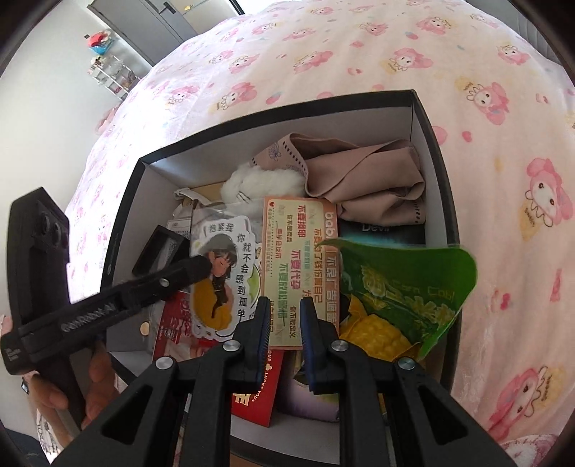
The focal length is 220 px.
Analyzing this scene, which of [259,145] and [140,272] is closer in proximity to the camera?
[259,145]

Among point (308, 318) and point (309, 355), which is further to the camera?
point (308, 318)

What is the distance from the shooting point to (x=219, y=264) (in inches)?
6.21

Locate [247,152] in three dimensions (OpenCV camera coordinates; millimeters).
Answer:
(-36, -91, 198)

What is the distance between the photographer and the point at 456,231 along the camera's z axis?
80mm

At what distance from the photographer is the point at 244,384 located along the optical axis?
6.5 centimetres

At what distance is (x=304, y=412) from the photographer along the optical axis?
13.8 cm

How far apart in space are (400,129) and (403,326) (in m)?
0.15

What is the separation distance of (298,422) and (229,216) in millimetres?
170

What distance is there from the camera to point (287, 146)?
0.15 meters

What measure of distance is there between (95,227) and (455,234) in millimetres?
673

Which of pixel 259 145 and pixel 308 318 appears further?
pixel 259 145

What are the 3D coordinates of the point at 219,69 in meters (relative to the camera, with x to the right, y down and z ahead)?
(-0.169, -0.454, 0.414)

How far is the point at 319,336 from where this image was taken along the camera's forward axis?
0.09m

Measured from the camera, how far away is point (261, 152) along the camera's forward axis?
17.9 cm

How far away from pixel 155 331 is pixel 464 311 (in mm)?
316

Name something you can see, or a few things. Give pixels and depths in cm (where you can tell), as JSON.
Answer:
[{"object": "white plush", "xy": [262, 183], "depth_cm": 16.7}, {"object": "pink cartoon-print bedspread", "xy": [359, 54]}, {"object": "green snack bag", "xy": [403, 291]}, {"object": "cartoon-girl sticker card", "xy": [225, 273], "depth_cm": 15.5}, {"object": "orange leaflet", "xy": [298, 252], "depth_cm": 14.5}]

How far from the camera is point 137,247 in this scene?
8.90 inches
